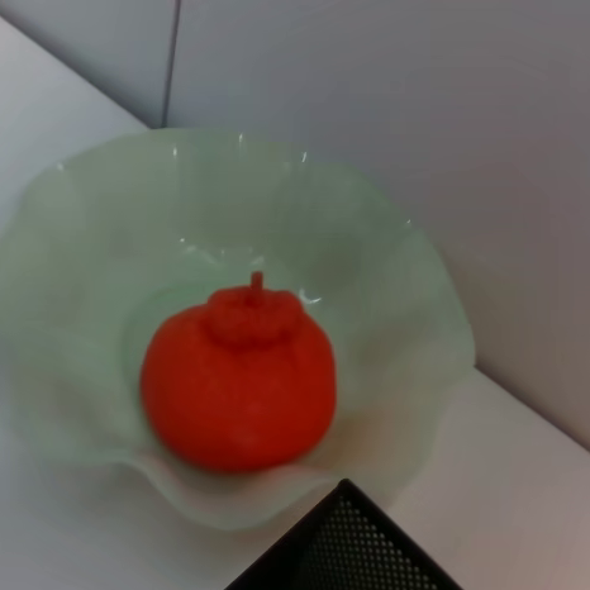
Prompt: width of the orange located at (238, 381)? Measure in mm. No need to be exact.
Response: Looks like 88mm.

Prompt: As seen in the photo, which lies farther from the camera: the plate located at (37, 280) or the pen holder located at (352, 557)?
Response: The plate is farther.

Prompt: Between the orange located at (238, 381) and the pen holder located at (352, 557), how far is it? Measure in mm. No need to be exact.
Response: roughly 90mm

